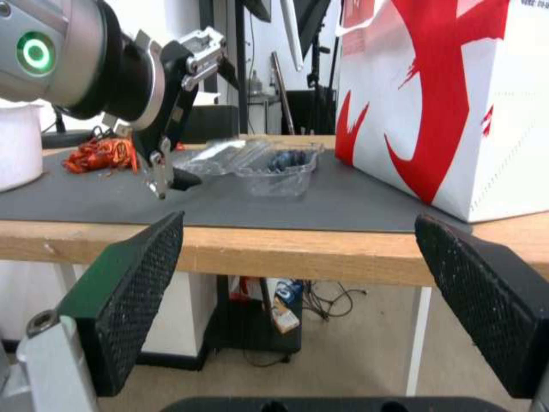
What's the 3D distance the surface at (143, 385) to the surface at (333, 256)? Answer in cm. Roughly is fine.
116
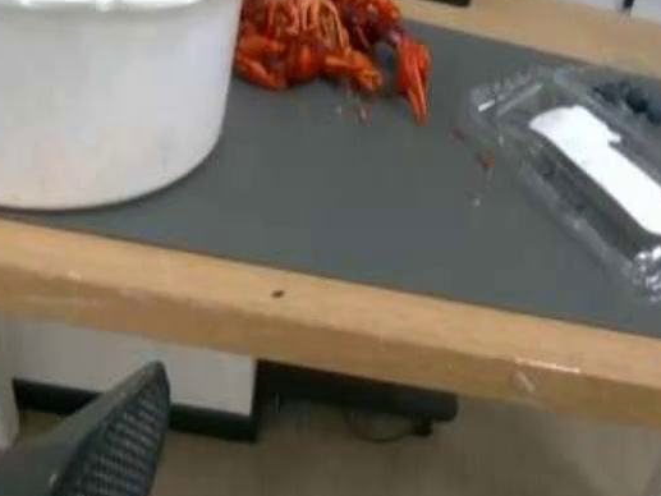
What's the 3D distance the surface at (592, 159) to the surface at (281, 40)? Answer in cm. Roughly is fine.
24
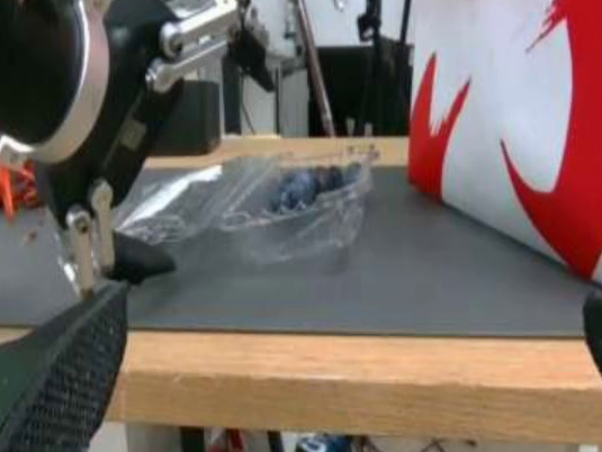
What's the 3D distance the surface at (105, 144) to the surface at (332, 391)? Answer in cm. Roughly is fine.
14
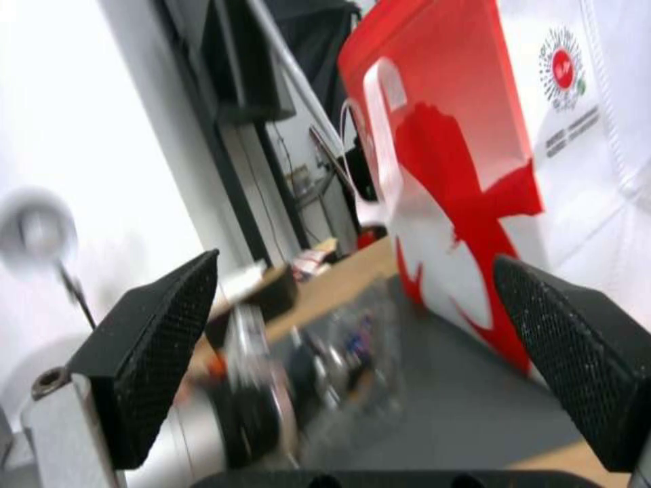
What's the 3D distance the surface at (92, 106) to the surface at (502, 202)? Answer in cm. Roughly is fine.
103
